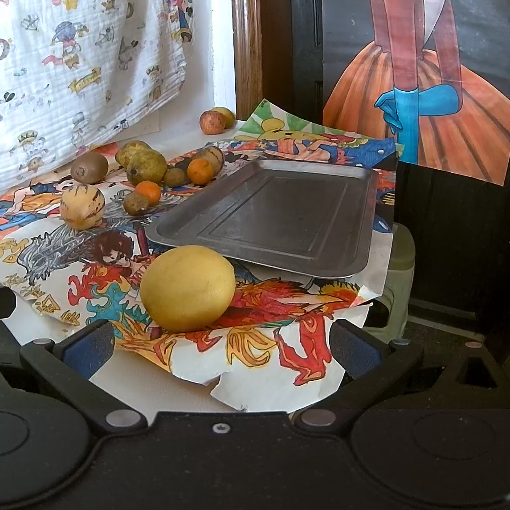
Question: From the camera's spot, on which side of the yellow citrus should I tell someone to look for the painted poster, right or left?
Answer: right

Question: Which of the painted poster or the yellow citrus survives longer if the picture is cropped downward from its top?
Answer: the yellow citrus

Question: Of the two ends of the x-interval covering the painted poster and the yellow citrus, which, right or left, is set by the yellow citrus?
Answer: left

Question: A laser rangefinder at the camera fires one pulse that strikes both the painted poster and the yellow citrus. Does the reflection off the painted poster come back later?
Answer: yes

